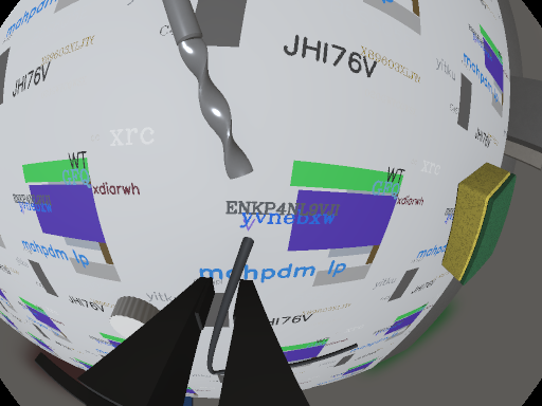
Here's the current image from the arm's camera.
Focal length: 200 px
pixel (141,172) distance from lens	6.8cm.
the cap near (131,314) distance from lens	8.2cm.
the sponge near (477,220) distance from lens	8.8cm.
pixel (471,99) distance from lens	7.7cm.
